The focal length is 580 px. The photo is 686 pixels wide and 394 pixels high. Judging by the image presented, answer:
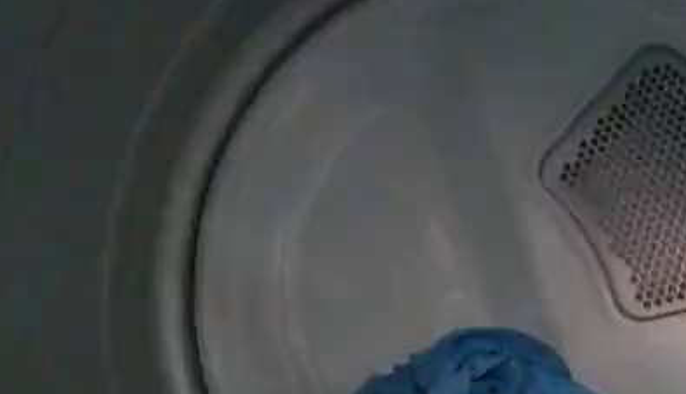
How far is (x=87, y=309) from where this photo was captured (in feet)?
1.50

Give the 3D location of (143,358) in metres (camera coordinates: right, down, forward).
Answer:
(-0.170, 0.139, 0.503)

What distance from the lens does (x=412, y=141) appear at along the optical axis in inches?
20.92

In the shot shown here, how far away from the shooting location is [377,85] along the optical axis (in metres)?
0.53

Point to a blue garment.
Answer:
[481, 379]

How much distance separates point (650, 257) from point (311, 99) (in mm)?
333

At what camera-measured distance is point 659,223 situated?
1.532ft

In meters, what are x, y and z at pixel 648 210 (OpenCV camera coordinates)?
(0.264, 0.011, 0.470)

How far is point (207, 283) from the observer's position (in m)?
0.56

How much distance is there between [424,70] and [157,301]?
317 millimetres

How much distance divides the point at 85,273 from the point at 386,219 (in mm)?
252

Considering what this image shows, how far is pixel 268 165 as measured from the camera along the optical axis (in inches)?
21.82

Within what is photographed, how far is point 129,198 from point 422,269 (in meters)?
0.26

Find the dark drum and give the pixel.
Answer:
(56, 170)

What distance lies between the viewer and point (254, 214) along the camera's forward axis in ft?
1.83

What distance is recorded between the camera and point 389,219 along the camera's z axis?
0.53 meters
